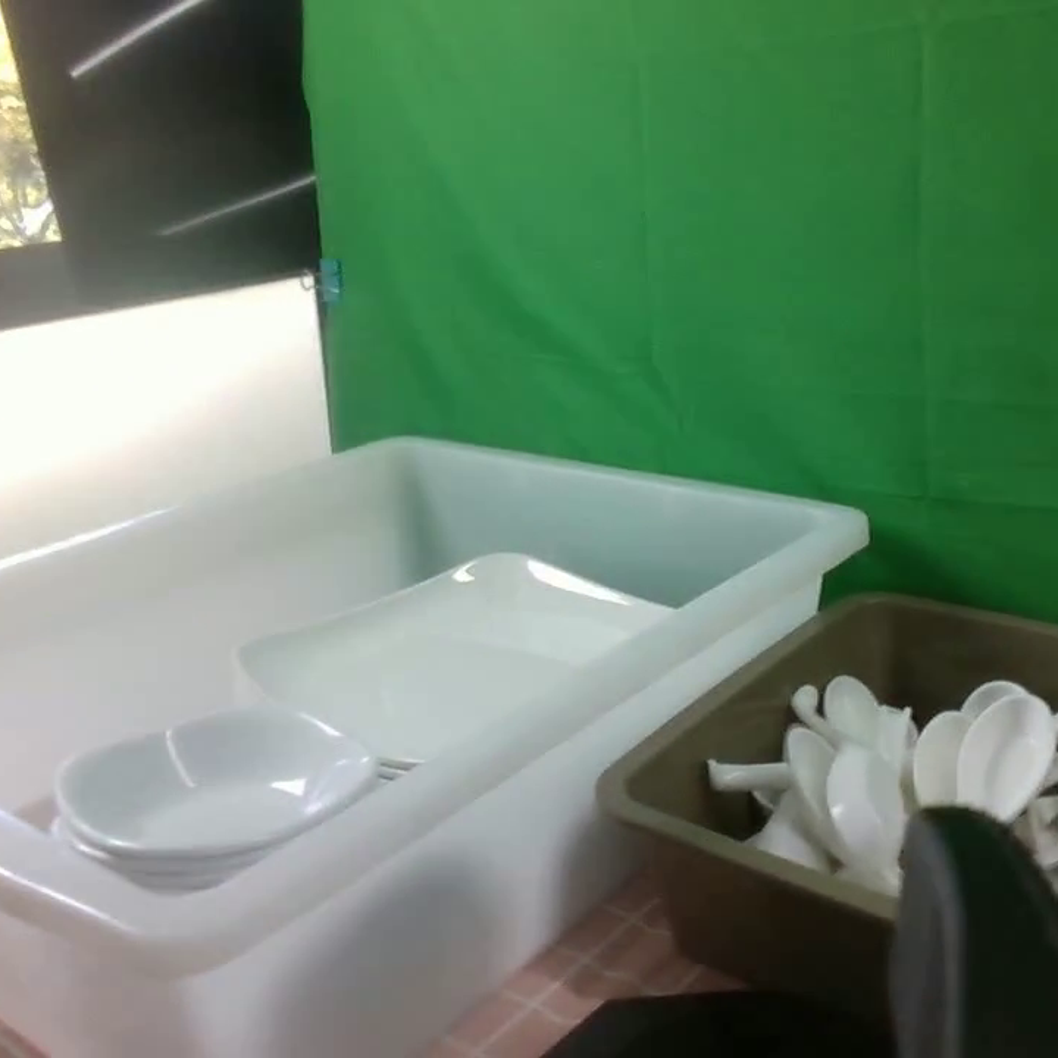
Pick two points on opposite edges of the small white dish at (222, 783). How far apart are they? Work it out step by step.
True span ≈ 12.2 cm
Opposite edges: (70, 829), (362, 746)
Span in the image = √((362 − 70)² + (829 − 746)²) = 304 px
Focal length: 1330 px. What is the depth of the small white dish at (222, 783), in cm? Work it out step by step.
Distance = focal length × true span ÷ span in the image = 1330 × 12.2 ÷ 304 = 53.4 cm
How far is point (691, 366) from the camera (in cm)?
85.4
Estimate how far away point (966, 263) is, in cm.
72.2
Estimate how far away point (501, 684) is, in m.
0.764
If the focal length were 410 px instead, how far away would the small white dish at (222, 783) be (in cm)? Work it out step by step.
Distance = focal length × true span ÷ span in the image = 410 × 12.2 ÷ 304 = 16.5 cm
